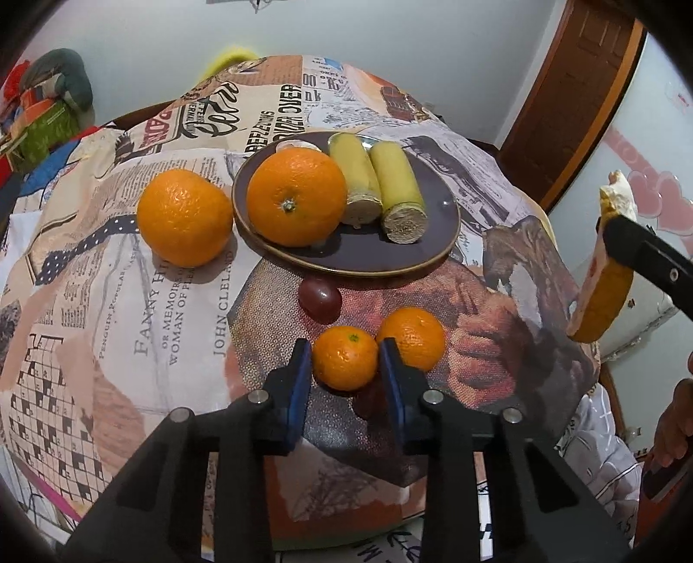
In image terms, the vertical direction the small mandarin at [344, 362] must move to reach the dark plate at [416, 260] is up.
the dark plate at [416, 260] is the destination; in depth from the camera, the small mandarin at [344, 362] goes farther
